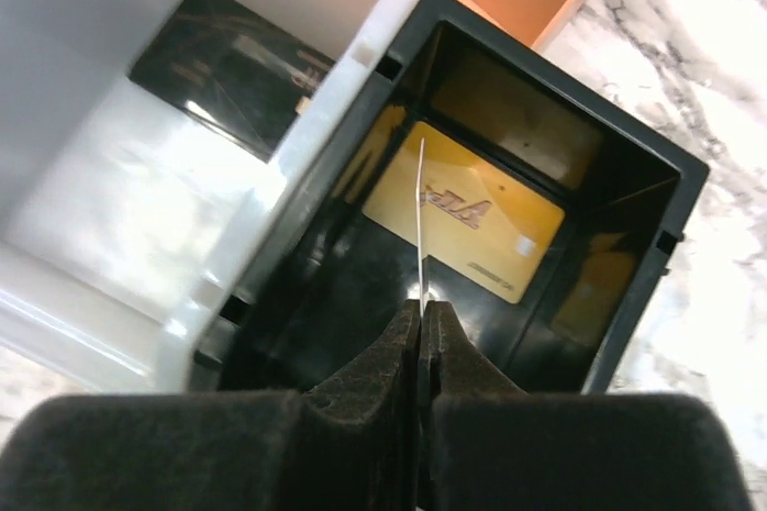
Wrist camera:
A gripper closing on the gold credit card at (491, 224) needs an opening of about 5 cm.
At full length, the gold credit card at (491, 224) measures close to 9 cm.
